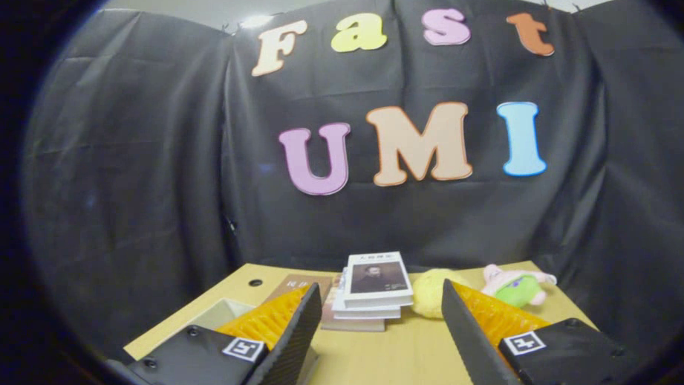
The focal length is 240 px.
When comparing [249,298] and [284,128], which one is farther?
[284,128]

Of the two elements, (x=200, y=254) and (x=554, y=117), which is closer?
(x=554, y=117)

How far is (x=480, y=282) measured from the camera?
2.034ft

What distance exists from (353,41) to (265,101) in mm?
471

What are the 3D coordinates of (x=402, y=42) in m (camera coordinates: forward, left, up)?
(0.734, -0.200, 0.650)

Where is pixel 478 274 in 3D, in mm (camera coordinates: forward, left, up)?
(670, -440, -316)

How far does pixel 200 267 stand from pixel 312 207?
1.966 feet

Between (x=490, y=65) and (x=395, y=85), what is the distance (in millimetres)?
374

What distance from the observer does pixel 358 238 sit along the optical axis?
93.9cm

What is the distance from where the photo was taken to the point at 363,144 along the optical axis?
2.832ft

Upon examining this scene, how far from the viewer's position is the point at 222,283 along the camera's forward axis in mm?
805

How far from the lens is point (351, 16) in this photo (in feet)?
2.519

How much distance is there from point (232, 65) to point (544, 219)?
1611 millimetres

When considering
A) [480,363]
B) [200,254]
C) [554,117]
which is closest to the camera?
[480,363]

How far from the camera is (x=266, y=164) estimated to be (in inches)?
39.61

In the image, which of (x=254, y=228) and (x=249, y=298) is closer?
(x=249, y=298)

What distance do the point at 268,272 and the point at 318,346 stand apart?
0.466 meters

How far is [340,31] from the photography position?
79.8 cm

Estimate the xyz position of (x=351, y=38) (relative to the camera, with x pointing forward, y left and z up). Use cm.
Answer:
(79.1, -0.7, 70.4)

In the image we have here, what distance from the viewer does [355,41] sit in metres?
0.790

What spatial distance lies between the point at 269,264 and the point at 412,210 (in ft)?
2.331

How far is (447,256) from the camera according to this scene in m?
0.822

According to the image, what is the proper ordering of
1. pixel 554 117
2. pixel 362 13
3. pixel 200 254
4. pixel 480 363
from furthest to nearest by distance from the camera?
pixel 200 254 → pixel 362 13 → pixel 554 117 → pixel 480 363
